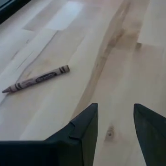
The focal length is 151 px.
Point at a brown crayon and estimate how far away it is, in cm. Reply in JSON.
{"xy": [36, 79], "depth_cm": 20.4}
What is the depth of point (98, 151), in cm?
15.0
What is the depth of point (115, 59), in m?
0.224
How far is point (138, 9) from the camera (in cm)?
30.5
